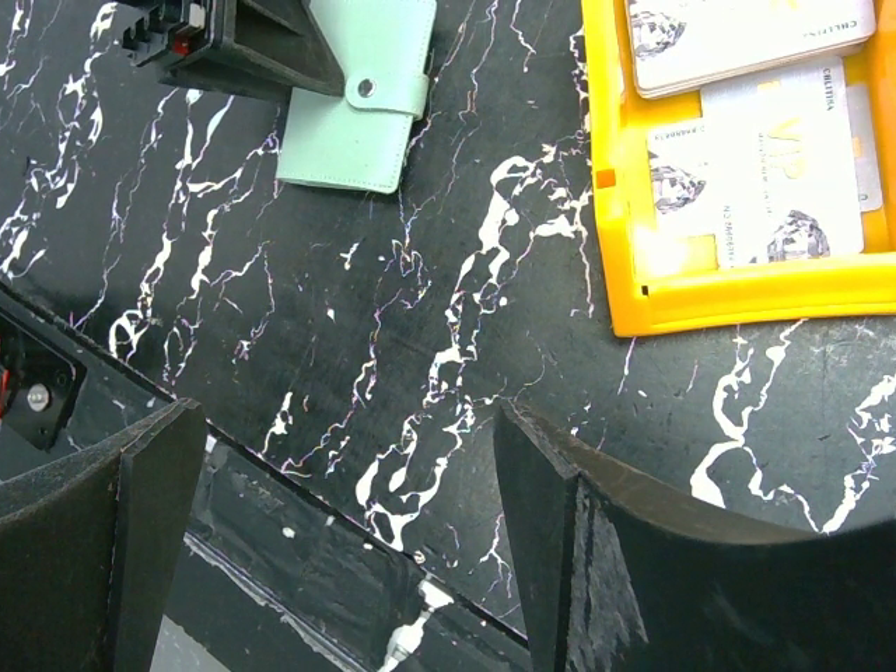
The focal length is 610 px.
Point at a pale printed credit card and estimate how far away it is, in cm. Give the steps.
Pixel: (679, 150)
Opposite edges: (676, 123), (691, 236)
Apparent size = √((691 − 676)² + (236 − 123)²) = 114 px
Physical size ≈ 5.3 cm
Depth = focal length × physical size ÷ apparent size = 610 × 5.3 ÷ 114 = 28.4 cm
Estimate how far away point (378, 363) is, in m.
0.337
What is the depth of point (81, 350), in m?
0.424
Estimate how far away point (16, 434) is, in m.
0.444
